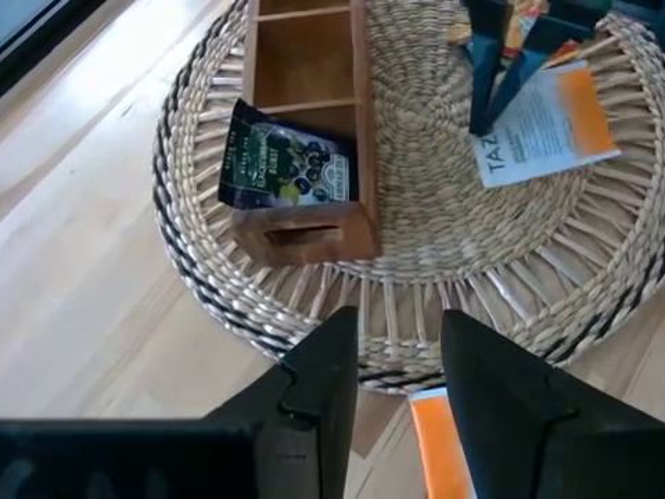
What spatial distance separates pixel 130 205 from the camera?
1.087 feet

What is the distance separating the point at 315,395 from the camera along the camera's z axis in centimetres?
6.4

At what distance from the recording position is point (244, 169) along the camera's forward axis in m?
0.251

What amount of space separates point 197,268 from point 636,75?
327mm

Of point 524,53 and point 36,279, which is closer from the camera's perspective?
point 524,53

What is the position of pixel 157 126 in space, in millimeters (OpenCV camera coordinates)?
(-131, -92, 348)

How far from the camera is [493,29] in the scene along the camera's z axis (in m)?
0.225

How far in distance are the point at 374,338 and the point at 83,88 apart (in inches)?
12.46

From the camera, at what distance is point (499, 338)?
0.282ft

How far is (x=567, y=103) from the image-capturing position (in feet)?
0.960

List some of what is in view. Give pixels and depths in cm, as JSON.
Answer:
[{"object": "orange sachet", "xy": [435, 442], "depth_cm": 23.9}, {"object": "dark sachet", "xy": [279, 158], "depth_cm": 25.7}, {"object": "brown wooden compartment tray", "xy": [308, 83], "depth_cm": 32.2}]

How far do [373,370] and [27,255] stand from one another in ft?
0.847

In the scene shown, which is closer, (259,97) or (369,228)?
(369,228)

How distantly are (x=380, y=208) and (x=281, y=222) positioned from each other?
3.05 inches

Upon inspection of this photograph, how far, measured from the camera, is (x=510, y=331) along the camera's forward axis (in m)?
0.251

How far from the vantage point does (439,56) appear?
1.080 ft

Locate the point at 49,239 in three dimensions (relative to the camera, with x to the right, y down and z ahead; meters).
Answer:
(-0.201, -0.007, 0.333)

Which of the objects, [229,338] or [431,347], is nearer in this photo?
[431,347]
